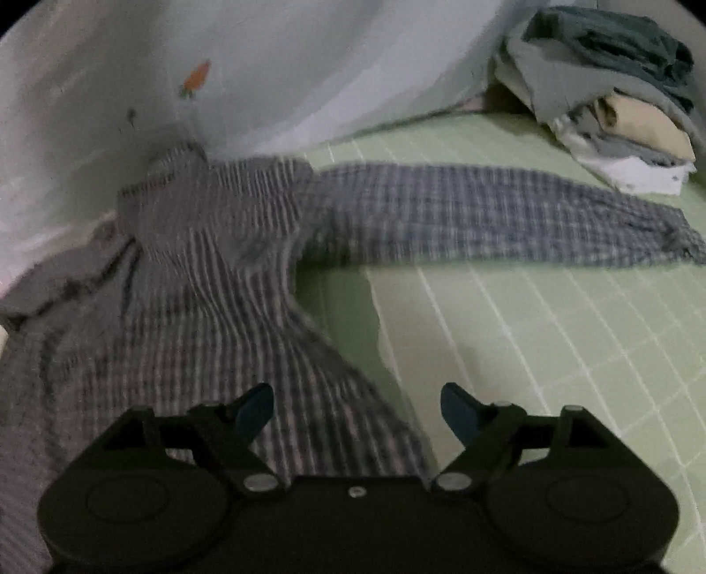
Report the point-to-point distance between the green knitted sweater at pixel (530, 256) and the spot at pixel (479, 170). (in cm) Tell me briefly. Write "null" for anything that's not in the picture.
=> null
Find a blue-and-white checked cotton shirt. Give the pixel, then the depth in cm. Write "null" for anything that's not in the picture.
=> (212, 283), 24.8 centimetres
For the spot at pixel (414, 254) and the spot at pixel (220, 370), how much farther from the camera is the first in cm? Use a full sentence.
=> The extra depth of the spot at pixel (414, 254) over the spot at pixel (220, 370) is 5.3 centimetres.
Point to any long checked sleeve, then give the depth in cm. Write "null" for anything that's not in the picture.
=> (486, 212), 26.8 centimetres
